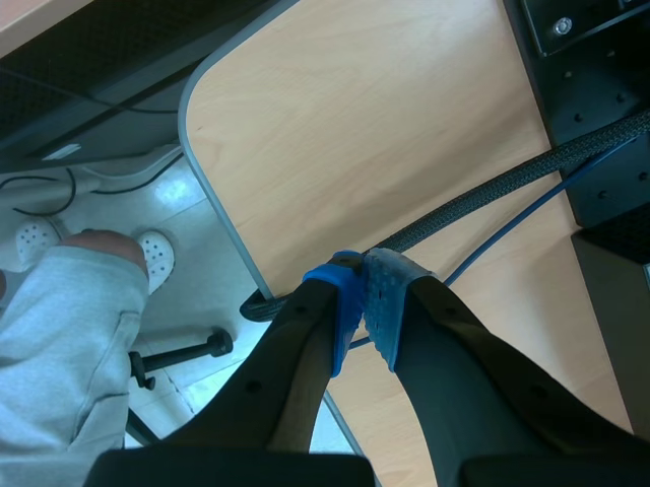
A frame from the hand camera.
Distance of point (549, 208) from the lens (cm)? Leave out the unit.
29.8
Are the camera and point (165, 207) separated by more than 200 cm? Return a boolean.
false
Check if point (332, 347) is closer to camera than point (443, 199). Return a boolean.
true
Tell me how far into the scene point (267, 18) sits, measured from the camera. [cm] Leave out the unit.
26.2
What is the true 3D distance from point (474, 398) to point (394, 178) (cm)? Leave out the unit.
23.2
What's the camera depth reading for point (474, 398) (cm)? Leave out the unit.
7.4
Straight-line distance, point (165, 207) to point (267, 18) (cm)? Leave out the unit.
83.2
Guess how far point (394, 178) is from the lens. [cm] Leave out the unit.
29.1
